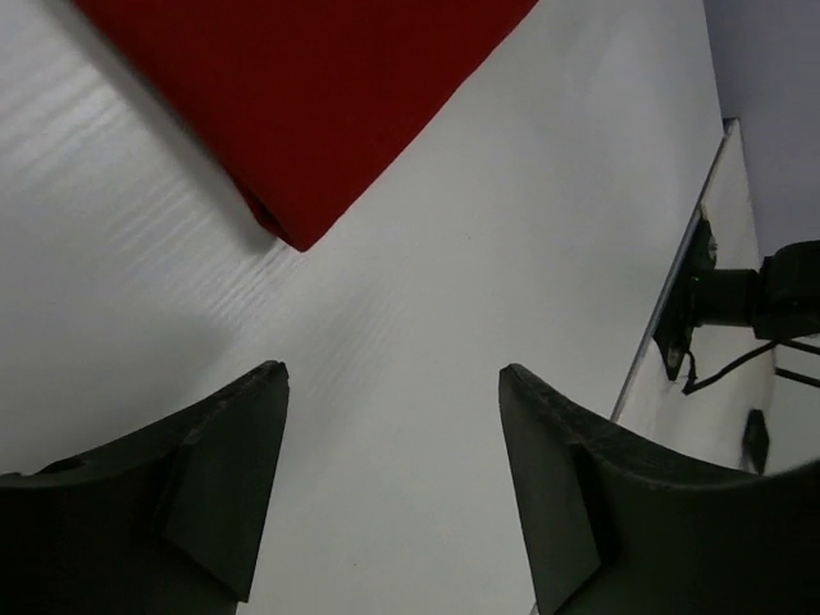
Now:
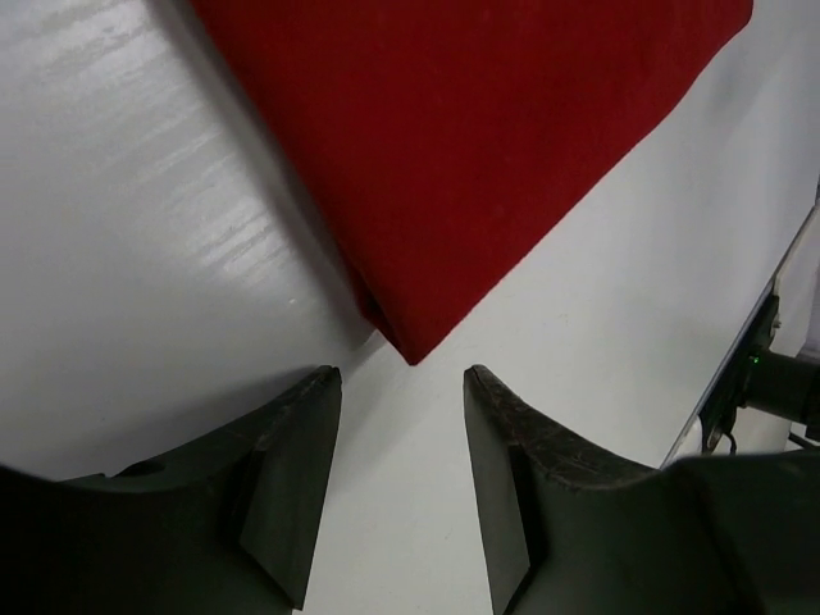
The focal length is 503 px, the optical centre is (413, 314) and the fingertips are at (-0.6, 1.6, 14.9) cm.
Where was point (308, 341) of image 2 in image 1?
[215, 255]
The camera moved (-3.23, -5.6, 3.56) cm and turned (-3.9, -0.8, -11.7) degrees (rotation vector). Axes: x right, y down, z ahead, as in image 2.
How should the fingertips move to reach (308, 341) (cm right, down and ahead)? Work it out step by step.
Match in image 1: (215, 255)
Lens distortion: small
With the camera's turn undone = (215, 255) rotated by (3.9, 0.8, 11.7) degrees = (240, 182)
Parallax in y = 182 - 341 = -159 px
Pixels from centre = 182 - 314 = -132 px
Depth = (focal length · move down - pixels from centre · move ahead) / parallax = (503 · (-5.6) - (-132) · 3.56) / (-159) = (-2816.8 - (-469.92)) / (-159) = -2346.88 / (-159) = 14.8 cm
Right of the camera = (x - centre x) · depth / focal length = (308 - 413) · 14.8 / 503 = -3.1 cm
Down from the camera = (y - centre y) · depth / focal length = (341 - 314) · 14.8 / 503 = 0.8 cm
From the fingertips = (right, down, depth) - fingertips = (-3.1, 0.8, 14.8) - (-0.6, 1.6, 14.9) = (-2.5, -0.8, -0.1) cm
Is that point where the fingertips would close? maybe
